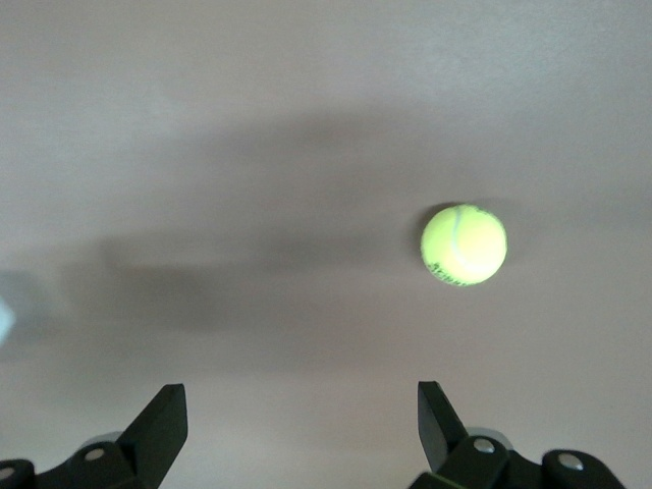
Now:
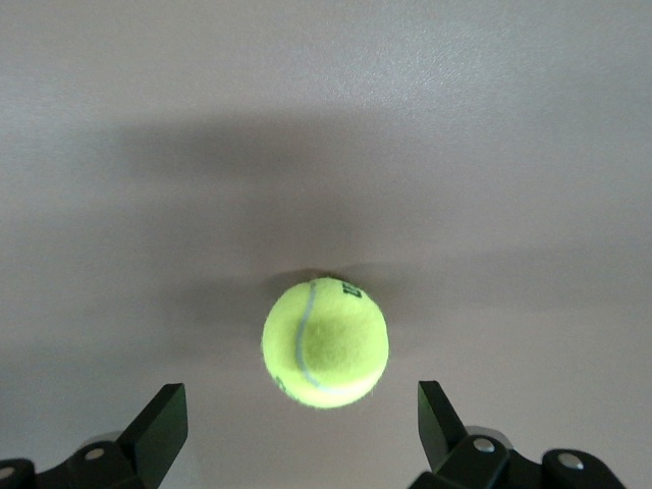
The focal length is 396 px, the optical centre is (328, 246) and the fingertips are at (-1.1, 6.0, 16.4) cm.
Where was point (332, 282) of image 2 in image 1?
[469, 206]
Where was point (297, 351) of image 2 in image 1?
[451, 245]
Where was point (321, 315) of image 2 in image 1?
[465, 223]
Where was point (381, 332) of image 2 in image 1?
[503, 236]
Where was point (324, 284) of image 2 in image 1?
[464, 207]
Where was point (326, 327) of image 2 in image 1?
[469, 230]
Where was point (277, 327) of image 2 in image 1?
[435, 232]
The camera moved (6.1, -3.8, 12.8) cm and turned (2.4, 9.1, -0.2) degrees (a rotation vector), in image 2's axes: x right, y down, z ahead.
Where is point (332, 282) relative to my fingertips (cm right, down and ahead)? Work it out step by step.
Same point in image 1: (469, 206)
Lens distortion: small
With the camera's turn undone = (469, 206) rotated by (-2.4, -9.1, 0.2) degrees = (401, 224)
Parallax in x = 401 − 332 = 69 px
Pixels from centre = 401 − 328 = 73 px
Depth = (focal length × move right − pixels from centre × move ahead) / parallax = (396 × 6.1 − 73 × 12.8) / 69 = (2415.6 − 934.4) / 69 = 1481.2 / 69 = 21.5 cm
Right of the camera = (x − centre x) × depth / focal length = (332 − 328) × 21.5 / 396 = 0.2 cm
Down from the camera = (y − centre y) × depth / focal length = (282 − 246) × 21.5 / 396 = 2.0 cm
Offset = (right, down, depth) − fingertips = (0.2, 2.0, 21.5) − (-1.1, 6.0, 16.4) = (1.3, -4.0, 5.1) cm
Between the fingers? no
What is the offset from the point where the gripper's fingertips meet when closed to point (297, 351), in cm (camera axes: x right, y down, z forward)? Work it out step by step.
Same point in image 1: (451, 245)
Lens distortion: small
With the camera's turn undone = (451, 245) rotated by (-2.4, -9.1, 0.2) degrees = (385, 262)
Parallax in y = 262 − 351 = -89 px
Pixels from centre = 262 − 246 = 16 px
Depth = (focal length × move down − pixels from centre × move ahead) / parallax = (396 × (-3.8) − 16 × 12.8) / (-89) = (-1504.8 − 204.8) / (-89) = -1709.6 / (-89) = 19.2 cm
Right of the camera = (x − centre x) × depth / focal length = (297 − 328) × 19.2 / 396 = -1.5 cm
Down from the camera = (y − centre y) × depth / focal length = (351 − 246) × 19.2 / 396 = 5.1 cm
Offset = (right, down, depth) − fingertips = (-1.5, 5.1, 19.2) − (-1.1, 6.0, 16.4) = (-0.4, -0.9, 2.8) cm
Between the fingers? no
